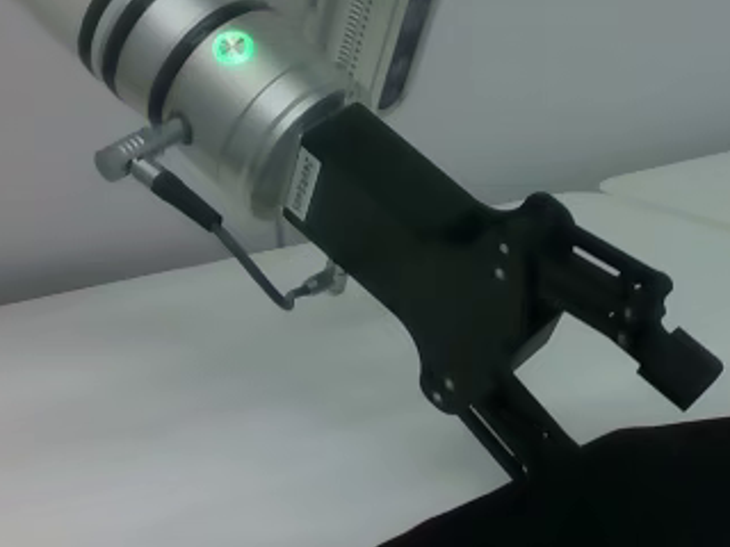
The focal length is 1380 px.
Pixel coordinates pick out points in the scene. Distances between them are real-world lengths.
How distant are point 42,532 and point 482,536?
0.156 meters

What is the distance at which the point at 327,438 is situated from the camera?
21.41 inches

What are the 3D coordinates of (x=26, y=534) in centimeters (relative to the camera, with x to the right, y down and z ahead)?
(-11.5, 8.9, 49.3)

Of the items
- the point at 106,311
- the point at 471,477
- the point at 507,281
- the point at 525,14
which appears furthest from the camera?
the point at 525,14

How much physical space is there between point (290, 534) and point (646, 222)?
417mm

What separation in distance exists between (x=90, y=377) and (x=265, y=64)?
0.248 m

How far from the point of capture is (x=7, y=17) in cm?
79.9

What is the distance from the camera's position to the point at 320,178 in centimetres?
44.6

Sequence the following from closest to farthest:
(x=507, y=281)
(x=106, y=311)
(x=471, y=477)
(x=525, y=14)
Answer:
(x=507, y=281) < (x=471, y=477) < (x=106, y=311) < (x=525, y=14)

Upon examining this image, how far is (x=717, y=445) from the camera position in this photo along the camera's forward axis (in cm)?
48.7

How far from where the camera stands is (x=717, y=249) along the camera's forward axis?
744 millimetres

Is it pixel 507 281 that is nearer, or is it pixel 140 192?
pixel 507 281

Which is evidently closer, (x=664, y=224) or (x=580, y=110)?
(x=664, y=224)

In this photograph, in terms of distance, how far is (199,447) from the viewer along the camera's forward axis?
552mm

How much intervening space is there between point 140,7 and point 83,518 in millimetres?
179

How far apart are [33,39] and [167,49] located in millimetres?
372

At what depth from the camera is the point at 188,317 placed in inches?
28.69

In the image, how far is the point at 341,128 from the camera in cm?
44.9

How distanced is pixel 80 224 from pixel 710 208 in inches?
14.97

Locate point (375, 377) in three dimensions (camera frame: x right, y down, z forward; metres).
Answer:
(0.005, 0.045, 0.605)

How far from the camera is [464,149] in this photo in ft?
3.048

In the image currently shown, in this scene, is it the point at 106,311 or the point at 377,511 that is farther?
the point at 106,311

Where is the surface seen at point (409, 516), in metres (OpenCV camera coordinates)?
(0.015, 0.081, 0.467)
